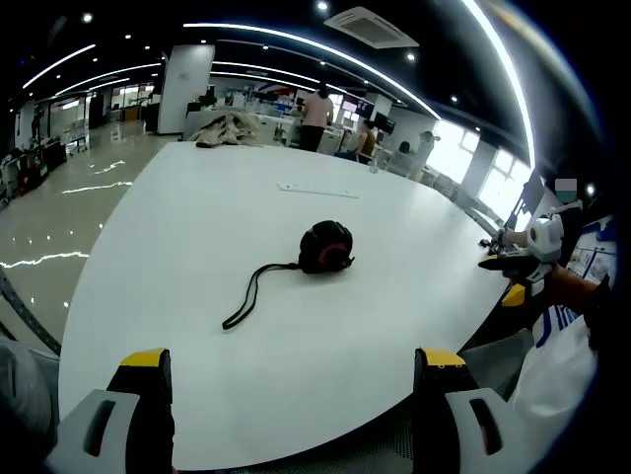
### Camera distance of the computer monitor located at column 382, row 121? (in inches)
138.1 in

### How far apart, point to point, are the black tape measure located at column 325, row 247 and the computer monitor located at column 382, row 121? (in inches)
174.9 in

